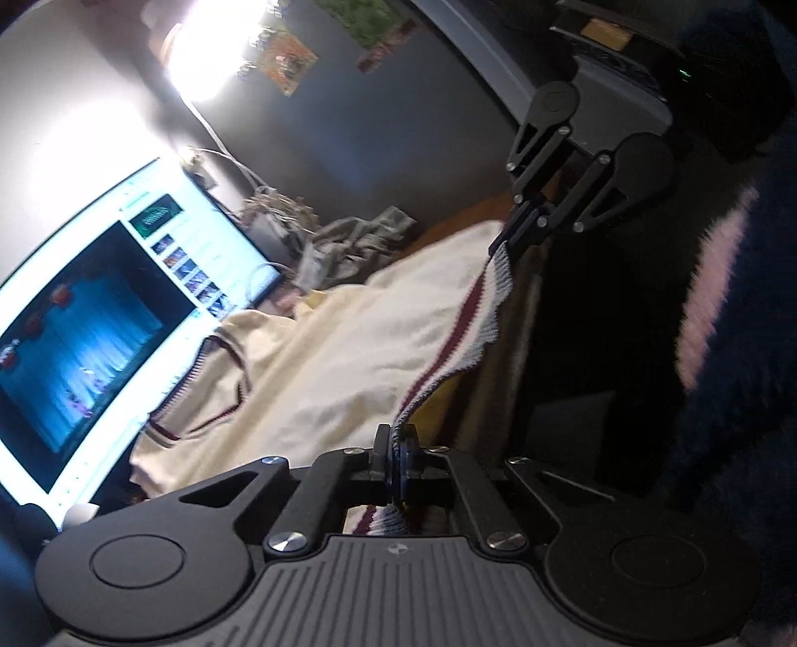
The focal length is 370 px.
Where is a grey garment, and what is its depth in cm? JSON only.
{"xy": [347, 250], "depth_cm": 55.2}
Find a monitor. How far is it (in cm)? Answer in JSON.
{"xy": [106, 315], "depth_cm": 43.1}
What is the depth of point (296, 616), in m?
0.04
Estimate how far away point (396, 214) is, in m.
0.59
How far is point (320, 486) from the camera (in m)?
0.08
